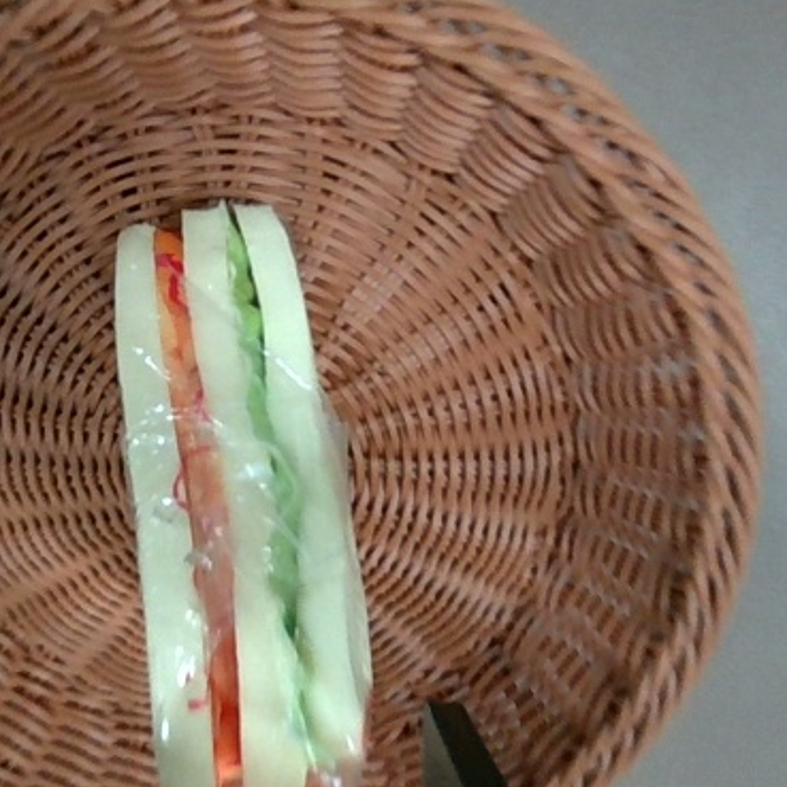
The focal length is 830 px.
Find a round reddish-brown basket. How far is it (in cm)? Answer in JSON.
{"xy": [532, 325], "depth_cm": 25.4}
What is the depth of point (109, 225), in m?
0.25
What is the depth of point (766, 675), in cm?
30.3
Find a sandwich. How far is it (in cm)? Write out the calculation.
Pixel: (250, 583)
Edge pixels: (134, 517), (346, 497)
Apparent span = √((346 − 134)² + (517 − 497)²) = 213 px
Physical span ≈ 5.4 cm
Distance from the camera = focal length × physical span / apparent span = 830 × 5.4 / 213 = 21.0 cm
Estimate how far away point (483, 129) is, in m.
0.21
